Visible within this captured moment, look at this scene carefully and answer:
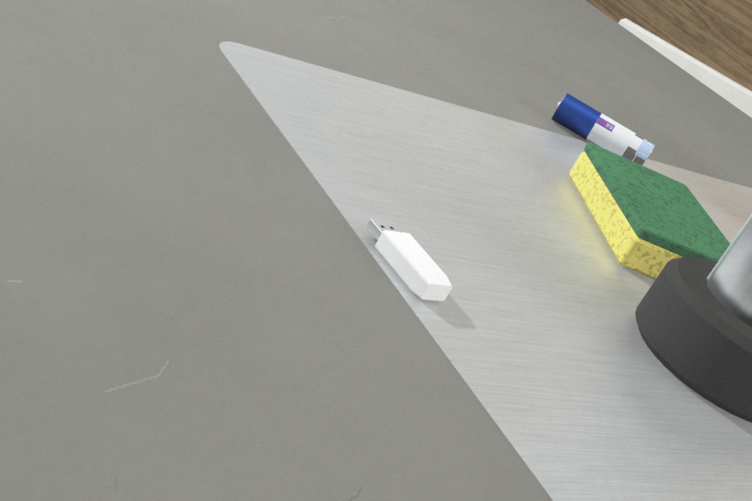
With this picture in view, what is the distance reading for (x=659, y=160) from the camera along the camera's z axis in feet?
2.856

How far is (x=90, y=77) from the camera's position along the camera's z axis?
51.5 cm

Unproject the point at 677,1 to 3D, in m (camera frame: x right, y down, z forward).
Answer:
(1.029, -0.853, 4.030)

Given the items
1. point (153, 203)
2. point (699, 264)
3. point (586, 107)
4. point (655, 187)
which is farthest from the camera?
point (586, 107)

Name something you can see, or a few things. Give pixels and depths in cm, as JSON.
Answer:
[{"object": "plug", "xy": [410, 261], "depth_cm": 48.3}]

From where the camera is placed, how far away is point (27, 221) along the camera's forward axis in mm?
391

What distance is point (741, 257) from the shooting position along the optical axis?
21.05 inches

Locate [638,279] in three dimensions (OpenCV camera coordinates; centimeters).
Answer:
(13.9, 1.5, 62.5)

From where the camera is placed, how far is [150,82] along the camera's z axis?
0.541m

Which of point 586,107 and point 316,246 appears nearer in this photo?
point 316,246

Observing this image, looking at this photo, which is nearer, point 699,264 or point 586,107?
point 699,264

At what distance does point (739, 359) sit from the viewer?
516 millimetres

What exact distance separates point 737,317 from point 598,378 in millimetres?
82

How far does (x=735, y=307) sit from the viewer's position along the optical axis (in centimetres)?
53.3

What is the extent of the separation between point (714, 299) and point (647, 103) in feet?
1.677

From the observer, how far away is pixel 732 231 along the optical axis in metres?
0.795

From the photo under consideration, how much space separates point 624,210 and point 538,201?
0.047 metres

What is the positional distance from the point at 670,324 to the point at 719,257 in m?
0.119
